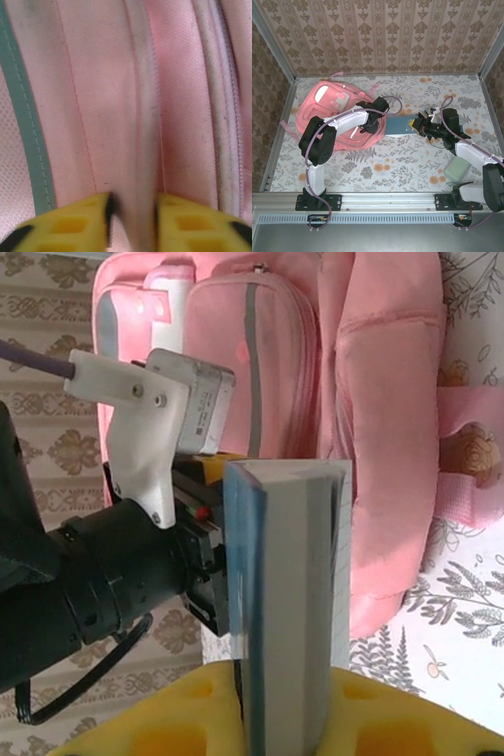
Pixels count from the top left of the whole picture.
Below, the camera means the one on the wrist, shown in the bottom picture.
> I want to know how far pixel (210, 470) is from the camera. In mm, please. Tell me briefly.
From the lens, pixel (210, 470) is about 273 millimeters away.
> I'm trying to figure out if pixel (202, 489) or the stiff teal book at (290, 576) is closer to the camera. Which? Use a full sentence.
Between pixel (202, 489) and the stiff teal book at (290, 576), the one more in the foreground is the stiff teal book at (290, 576).
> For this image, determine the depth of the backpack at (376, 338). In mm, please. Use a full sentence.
The distance from the camera to the backpack at (376, 338) is 226 millimeters.
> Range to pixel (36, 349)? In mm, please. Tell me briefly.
The picture puts pixel (36, 349) at a depth of 756 millimeters.
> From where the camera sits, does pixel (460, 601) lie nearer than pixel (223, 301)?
yes
